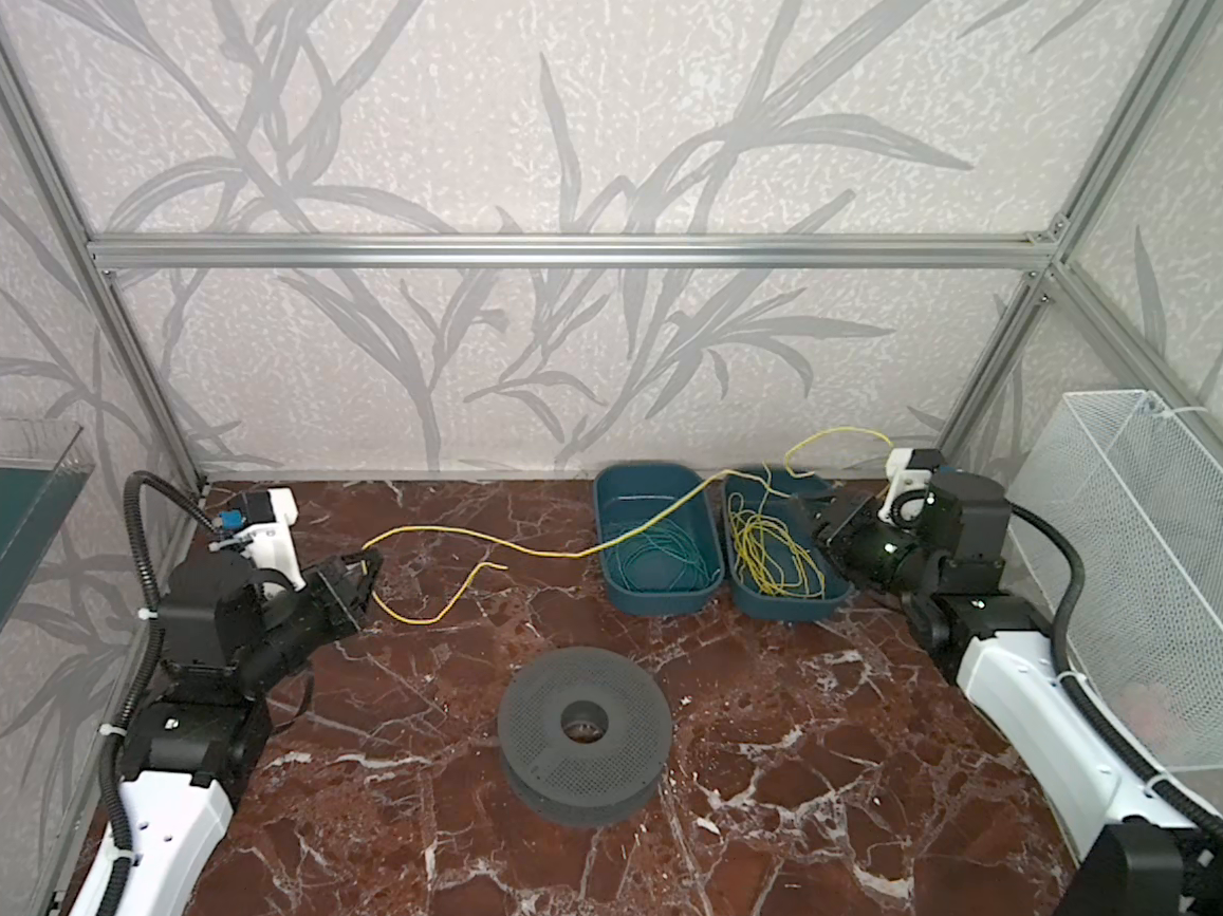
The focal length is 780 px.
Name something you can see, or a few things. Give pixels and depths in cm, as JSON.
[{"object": "dark grey foam spool", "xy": [598, 751], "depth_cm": 87.3}, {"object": "aluminium frame", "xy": [168, 417], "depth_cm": 115.7}]
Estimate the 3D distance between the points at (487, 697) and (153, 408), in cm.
64.2
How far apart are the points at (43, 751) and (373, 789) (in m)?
0.390
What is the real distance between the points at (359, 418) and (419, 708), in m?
0.470
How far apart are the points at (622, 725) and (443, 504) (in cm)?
47.9
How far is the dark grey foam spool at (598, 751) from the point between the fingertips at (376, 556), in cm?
34.1
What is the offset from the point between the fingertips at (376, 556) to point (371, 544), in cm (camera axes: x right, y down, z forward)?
-0.4, -1.1, -0.4
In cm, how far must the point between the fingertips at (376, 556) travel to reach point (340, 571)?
9.2
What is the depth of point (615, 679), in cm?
93.2
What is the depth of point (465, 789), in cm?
91.8
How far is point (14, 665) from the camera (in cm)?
86.7
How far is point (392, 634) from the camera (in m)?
1.053
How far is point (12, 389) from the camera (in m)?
0.860
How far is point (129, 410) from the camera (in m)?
1.106
